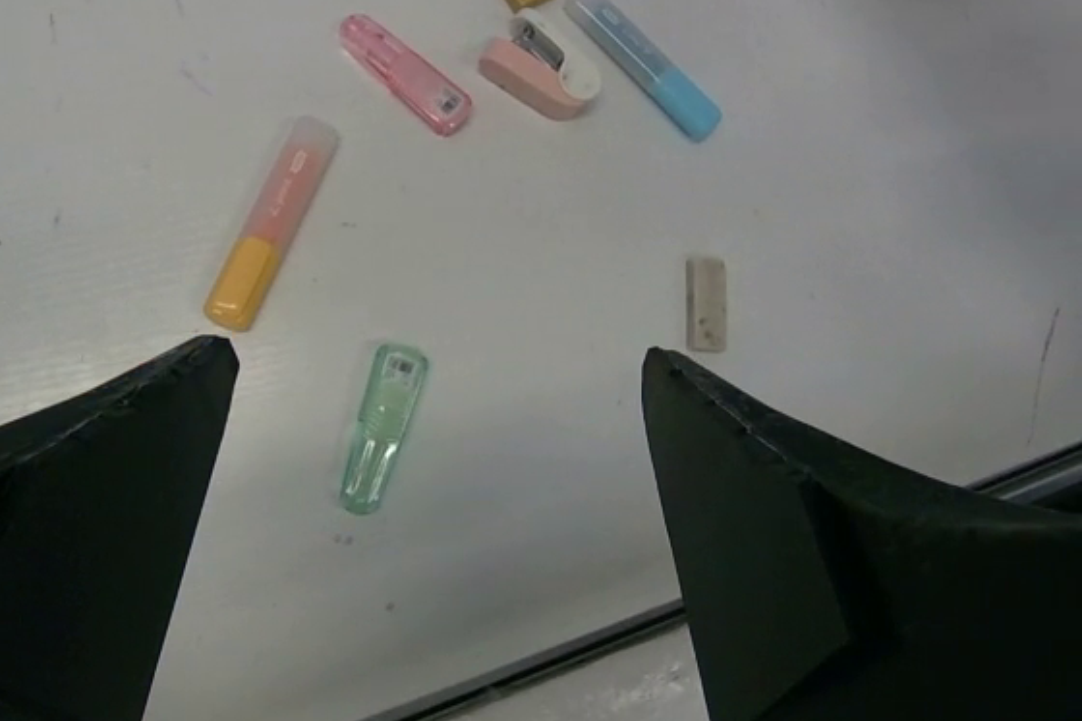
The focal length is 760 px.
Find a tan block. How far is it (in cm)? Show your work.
Position in the image: (706, 302)
Edges: (706, 257), (708, 350)
Size in the image = sqrt((708 - 706)^2 + (350 - 257)^2) = 93 px
Real size ≈ 5.4 cm
Distance = focal length * real size / size in the image = 760 * 5.4 / 93 = 44.1 cm
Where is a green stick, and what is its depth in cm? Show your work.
Position in the image: (381, 424)
Edges: (358, 512), (405, 347)
Size in the image = sqrt((405 - 358)^2 + (512 - 347)^2) = 172 px
Real size ≈ 8.4 cm
Distance = focal length * real size / size in the image = 760 * 8.4 / 172 = 37.1 cm
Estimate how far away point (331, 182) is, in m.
0.406
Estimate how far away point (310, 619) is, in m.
0.363
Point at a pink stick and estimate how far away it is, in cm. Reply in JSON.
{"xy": [406, 74], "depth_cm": 41.6}
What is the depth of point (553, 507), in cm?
40.2
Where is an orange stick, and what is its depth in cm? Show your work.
Position in the image: (271, 225)
Edges: (222, 325), (322, 124)
Size in the image = sqrt((322 - 222)^2 + (325 - 124)^2) = 225 px
Real size ≈ 11.8 cm
Distance = focal length * real size / size in the image = 760 * 11.8 / 225 = 39.9 cm
